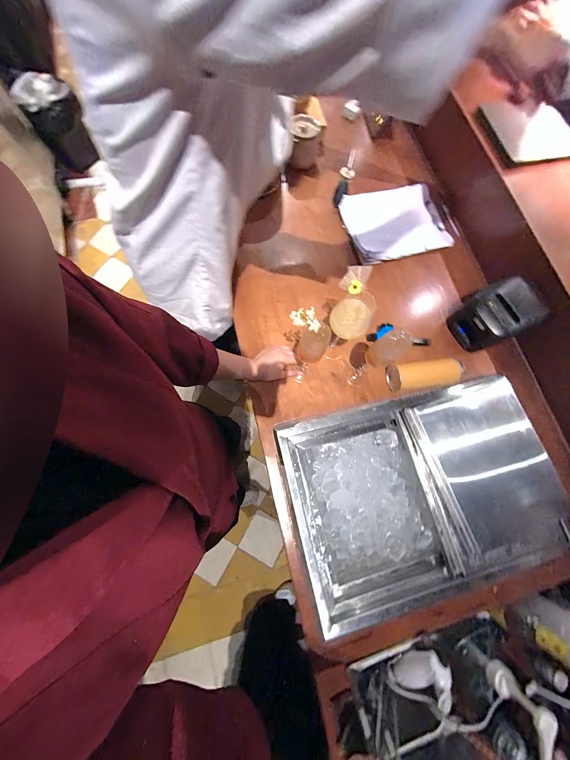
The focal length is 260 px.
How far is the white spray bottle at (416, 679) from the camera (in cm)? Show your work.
Opposite edges: (392, 663), (452, 701)
Physical size ≈ 14.2 cm
Size in pixels = √((452 − 392)² + (701 − 663)²) = 71 px
Distance from the camera = focal length × physical size / size in pixels = 260 × 14.2 / 71 = 52.0 cm
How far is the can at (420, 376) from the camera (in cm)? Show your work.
Opposite edges: (386, 380), (464, 371)
Physical size ≈ 19.8 cm
Size in pixels = √((464 − 386)² + (380 − 371)²) = 79 px
Distance from the camera = focal length × physical size / size in pixels = 260 × 19.8 / 79 = 65.2 cm
